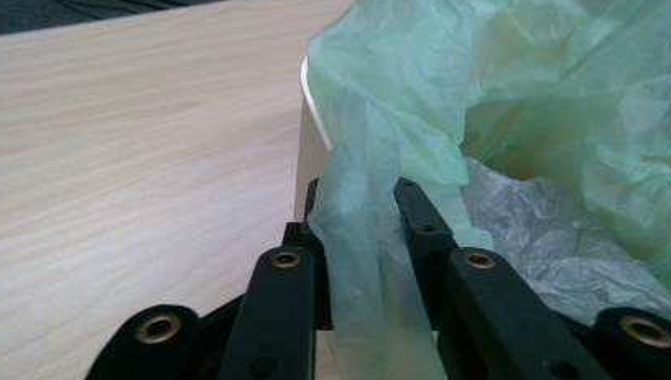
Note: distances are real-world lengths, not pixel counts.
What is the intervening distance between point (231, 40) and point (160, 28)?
63 millimetres

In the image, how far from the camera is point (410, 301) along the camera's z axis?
0.081 m

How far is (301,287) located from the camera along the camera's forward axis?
6.5 centimetres

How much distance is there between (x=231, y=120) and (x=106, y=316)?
0.159 m

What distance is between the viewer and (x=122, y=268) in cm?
21.8

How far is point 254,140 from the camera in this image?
27.9 cm

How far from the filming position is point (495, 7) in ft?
0.539

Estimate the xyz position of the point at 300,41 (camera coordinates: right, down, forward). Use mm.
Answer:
(-34, -142, 340)

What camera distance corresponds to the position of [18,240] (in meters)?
0.216

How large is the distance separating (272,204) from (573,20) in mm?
201

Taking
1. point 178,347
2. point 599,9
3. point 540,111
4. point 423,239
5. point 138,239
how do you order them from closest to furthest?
point 178,347, point 423,239, point 599,9, point 540,111, point 138,239

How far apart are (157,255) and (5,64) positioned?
205mm

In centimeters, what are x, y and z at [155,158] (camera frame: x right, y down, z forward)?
(-13.1, -2.3, 25.7)

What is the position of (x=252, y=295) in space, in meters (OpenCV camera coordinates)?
(-0.015, 0.018, 0.062)

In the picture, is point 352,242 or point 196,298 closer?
point 352,242

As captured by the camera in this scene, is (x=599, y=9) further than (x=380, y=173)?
Yes

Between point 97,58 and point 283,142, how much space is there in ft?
0.563

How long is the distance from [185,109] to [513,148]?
24.3 cm

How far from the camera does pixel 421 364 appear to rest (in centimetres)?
8.2

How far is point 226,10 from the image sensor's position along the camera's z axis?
1.124 feet

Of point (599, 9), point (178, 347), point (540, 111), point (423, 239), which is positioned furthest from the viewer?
point (540, 111)

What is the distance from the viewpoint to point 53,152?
0.246m

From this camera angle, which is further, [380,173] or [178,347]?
[380,173]
